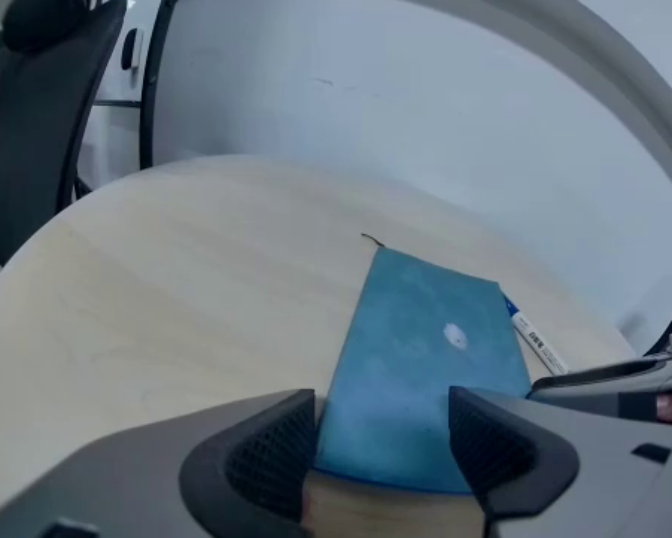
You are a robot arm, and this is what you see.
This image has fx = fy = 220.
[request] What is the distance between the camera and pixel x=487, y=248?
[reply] Roughly 15.8 in from the viewpoint.
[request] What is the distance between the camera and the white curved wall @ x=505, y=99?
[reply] Roughly 18.9 in from the viewpoint.
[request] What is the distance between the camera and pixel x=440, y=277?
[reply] Roughly 8.5 in from the viewpoint.
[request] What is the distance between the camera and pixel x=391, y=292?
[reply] Roughly 7.3 in from the viewpoint.
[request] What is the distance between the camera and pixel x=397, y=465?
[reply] Roughly 3.6 in from the viewpoint.
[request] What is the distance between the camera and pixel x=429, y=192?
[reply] Roughly 28.1 in from the viewpoint.
